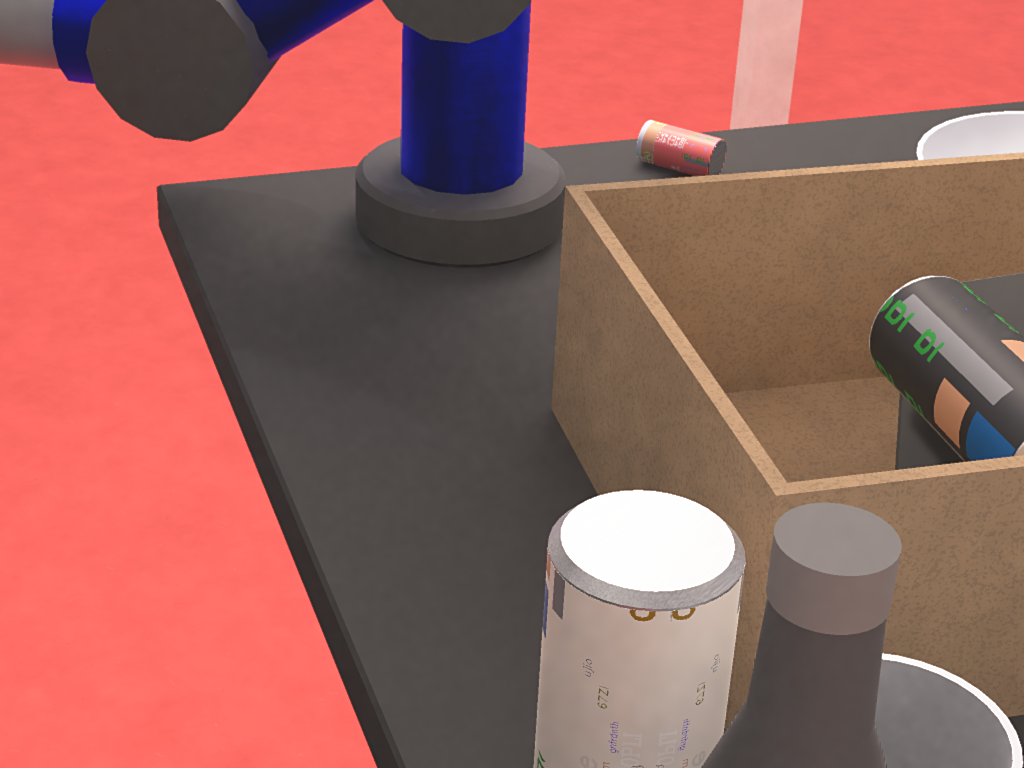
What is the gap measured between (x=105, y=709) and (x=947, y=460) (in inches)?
49.44

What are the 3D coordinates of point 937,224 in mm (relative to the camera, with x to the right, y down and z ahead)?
(209, -78, 941)

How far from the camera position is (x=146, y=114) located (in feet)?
3.431

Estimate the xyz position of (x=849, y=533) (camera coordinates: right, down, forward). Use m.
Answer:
(0.080, 0.035, 0.455)

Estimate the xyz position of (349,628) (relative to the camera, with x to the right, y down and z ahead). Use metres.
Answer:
(-0.067, 0.100, 0.788)

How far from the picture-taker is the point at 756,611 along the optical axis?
699 millimetres

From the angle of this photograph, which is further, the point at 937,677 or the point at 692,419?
the point at 692,419

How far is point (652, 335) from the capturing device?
0.783 meters

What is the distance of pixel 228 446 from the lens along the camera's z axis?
2.333m

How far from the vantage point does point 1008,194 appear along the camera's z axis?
944 mm

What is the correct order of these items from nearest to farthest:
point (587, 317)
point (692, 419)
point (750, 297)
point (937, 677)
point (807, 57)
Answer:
point (937, 677), point (692, 419), point (587, 317), point (750, 297), point (807, 57)

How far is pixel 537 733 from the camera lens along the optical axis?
0.677 meters

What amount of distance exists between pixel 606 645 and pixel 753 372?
357mm

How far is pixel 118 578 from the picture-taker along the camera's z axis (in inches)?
82.46

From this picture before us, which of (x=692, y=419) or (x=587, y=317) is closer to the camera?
(x=692, y=419)

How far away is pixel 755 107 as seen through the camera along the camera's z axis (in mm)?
2785

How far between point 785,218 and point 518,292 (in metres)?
0.186

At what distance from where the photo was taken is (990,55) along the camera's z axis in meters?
3.616

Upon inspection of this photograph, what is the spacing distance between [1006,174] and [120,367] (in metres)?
1.720

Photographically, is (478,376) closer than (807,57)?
Yes

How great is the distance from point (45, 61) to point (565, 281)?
1.184 ft

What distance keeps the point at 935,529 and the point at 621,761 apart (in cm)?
14.7

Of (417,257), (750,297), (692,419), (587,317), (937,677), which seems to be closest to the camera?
(937,677)
